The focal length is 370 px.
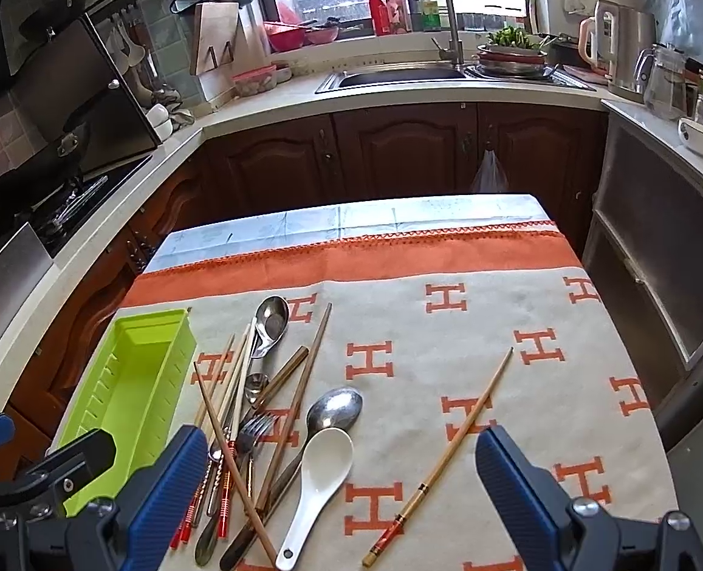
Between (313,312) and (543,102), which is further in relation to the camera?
(543,102)

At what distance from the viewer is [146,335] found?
42.0 centimetres

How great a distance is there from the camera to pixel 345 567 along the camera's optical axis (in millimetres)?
215

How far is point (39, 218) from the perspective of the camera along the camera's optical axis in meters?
0.646

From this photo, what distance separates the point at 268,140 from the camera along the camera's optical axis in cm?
91.8

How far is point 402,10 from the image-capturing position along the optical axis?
111.7 centimetres

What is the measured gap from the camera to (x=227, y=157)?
3.131 feet

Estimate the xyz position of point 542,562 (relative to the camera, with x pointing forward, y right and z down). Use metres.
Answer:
(0.060, 0.046, 0.063)

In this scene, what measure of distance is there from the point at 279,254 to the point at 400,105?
0.560m

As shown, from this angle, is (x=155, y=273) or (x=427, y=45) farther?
(x=427, y=45)

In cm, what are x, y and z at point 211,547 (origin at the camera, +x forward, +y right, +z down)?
(23.2, -11.4, 21.0)

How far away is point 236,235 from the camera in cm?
59.8

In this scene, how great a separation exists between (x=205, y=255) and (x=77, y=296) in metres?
0.233

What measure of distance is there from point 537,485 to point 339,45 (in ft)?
4.848

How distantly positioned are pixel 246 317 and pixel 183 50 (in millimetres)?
964

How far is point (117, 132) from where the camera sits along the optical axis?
0.799 meters

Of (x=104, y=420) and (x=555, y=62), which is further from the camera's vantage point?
(x=555, y=62)

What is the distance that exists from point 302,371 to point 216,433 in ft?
0.342

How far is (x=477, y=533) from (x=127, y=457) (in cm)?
33.8

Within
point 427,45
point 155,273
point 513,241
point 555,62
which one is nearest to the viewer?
point 513,241

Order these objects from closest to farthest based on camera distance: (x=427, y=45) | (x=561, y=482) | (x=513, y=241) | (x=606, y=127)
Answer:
(x=561, y=482)
(x=513, y=241)
(x=606, y=127)
(x=427, y=45)

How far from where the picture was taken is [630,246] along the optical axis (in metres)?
0.721

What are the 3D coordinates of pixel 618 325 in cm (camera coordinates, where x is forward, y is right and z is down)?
(79.1, 70.6, 8.5)
